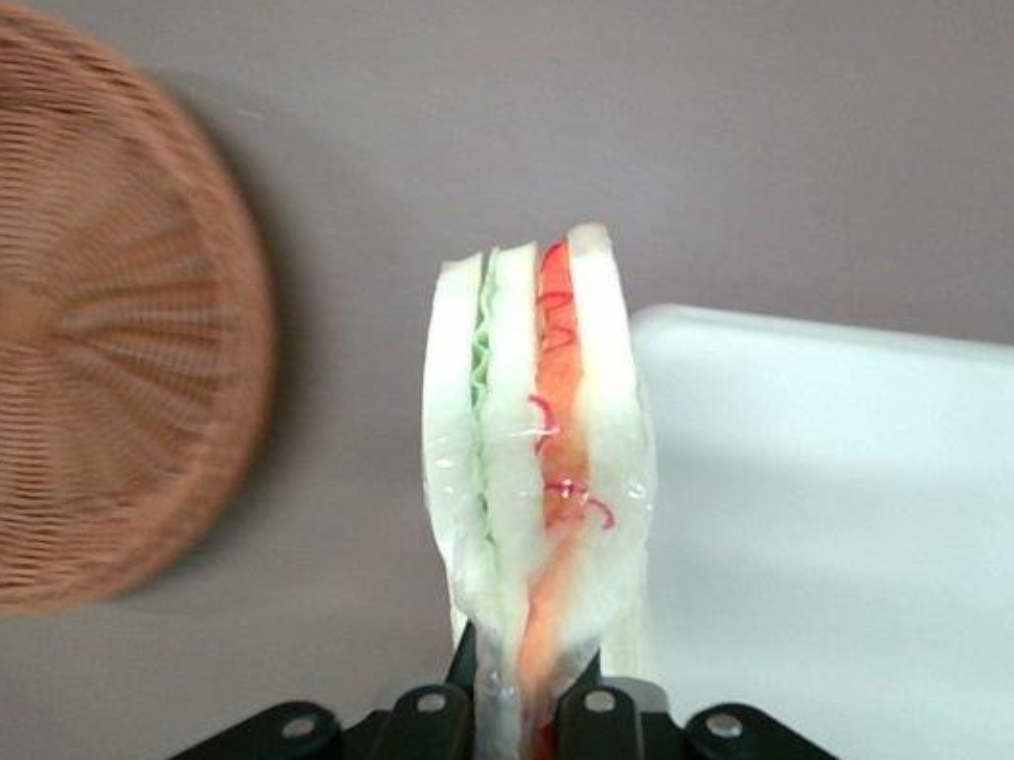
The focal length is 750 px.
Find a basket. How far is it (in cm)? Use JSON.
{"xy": [99, 318], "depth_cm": 39.3}
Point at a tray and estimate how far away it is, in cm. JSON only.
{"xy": [934, 549], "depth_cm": 41.1}
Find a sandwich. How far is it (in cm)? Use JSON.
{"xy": [537, 453], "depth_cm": 14.5}
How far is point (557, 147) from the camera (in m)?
0.391
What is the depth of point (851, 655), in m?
0.421
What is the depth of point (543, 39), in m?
0.384
